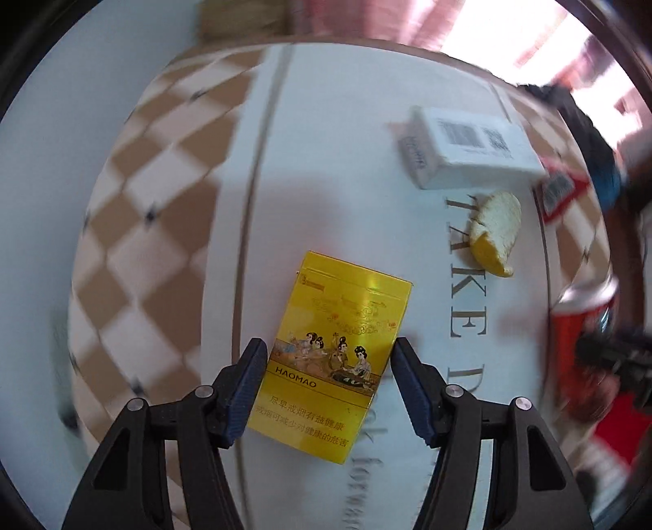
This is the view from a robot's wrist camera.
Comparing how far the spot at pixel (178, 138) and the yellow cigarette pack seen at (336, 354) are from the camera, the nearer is the yellow cigarette pack seen at (336, 354).
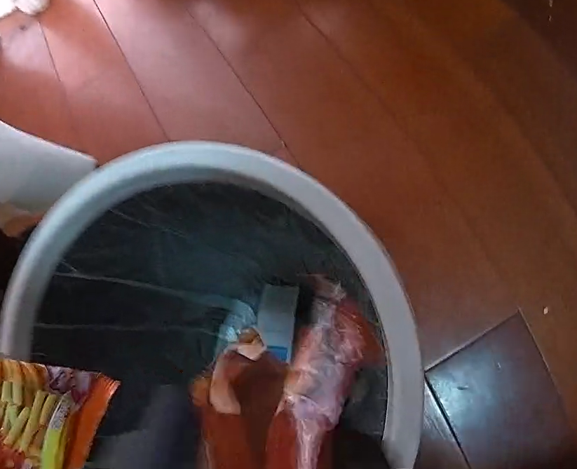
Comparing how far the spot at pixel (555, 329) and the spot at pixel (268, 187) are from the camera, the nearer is the spot at pixel (268, 187).
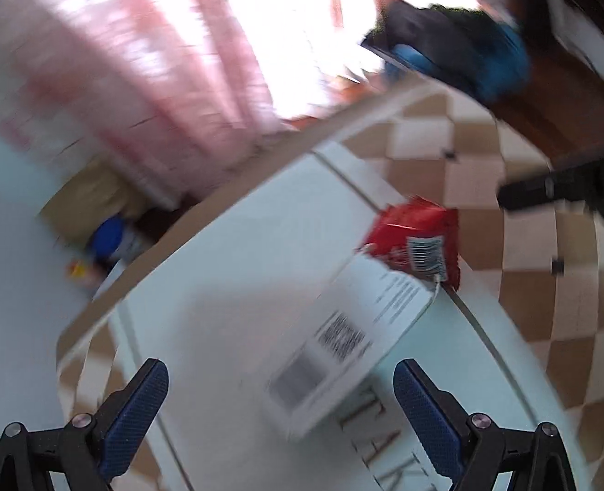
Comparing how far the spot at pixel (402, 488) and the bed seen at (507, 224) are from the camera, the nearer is the spot at pixel (402, 488).
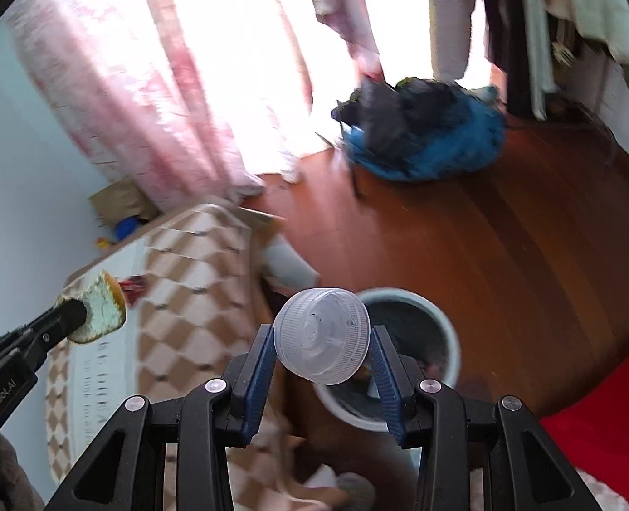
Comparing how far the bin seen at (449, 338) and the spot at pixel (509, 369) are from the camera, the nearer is the bin seen at (449, 338).
